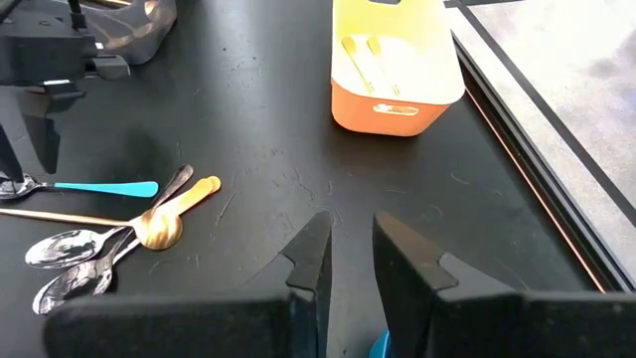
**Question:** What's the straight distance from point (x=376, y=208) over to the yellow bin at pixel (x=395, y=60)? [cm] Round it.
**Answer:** 24

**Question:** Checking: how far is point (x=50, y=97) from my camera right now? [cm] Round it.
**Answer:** 26

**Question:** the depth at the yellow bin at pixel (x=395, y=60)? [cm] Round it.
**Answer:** 47

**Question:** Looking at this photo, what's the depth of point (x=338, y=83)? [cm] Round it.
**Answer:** 35

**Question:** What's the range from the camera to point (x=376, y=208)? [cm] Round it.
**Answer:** 37

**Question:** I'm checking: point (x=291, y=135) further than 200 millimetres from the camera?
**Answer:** Yes

